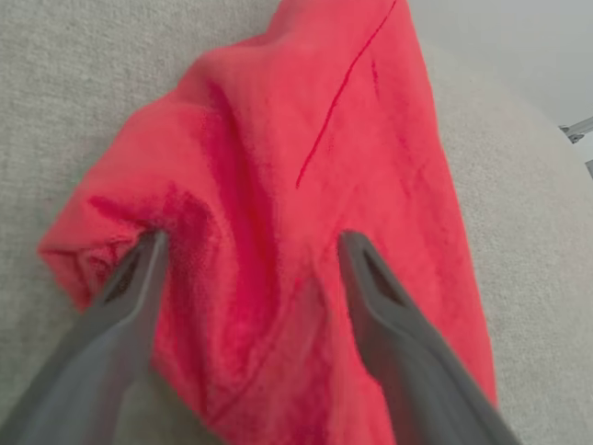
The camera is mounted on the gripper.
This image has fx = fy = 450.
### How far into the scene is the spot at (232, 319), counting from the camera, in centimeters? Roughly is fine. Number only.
11

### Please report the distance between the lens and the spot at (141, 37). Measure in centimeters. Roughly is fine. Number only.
16

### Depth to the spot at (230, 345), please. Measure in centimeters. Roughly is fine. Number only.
11

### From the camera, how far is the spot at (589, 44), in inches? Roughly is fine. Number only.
32

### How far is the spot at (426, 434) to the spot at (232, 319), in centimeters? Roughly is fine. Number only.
6

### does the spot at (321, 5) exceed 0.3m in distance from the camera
no

